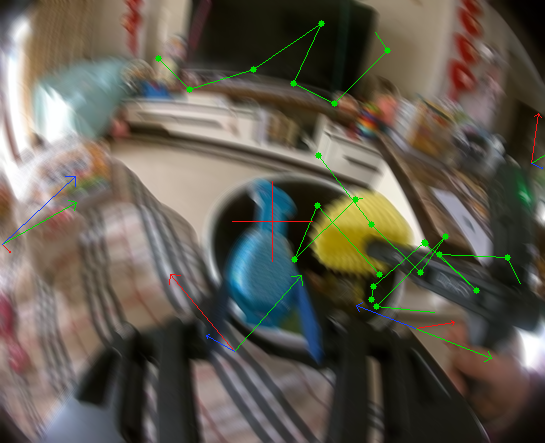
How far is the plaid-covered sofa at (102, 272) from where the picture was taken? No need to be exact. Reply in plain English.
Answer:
147 millimeters or so.
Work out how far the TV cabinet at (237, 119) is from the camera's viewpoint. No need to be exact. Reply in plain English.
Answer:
Around 1166 millimeters.
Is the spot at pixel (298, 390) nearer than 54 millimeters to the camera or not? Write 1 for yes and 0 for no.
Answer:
0
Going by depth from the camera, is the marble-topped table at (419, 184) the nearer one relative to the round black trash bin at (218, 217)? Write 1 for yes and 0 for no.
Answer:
0
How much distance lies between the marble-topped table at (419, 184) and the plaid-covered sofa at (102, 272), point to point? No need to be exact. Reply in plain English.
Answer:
Looks like 712 millimeters.
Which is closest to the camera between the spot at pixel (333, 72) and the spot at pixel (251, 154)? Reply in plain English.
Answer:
The spot at pixel (333, 72) is closer.
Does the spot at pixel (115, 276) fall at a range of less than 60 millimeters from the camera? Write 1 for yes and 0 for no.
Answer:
0
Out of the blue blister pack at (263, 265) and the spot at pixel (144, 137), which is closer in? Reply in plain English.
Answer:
Closer: the blue blister pack at (263, 265)
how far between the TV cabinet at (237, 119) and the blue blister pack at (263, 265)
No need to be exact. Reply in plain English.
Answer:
Somewhere around 1254 millimeters.
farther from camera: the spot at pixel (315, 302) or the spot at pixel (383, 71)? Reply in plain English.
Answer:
The spot at pixel (383, 71) is deeper.
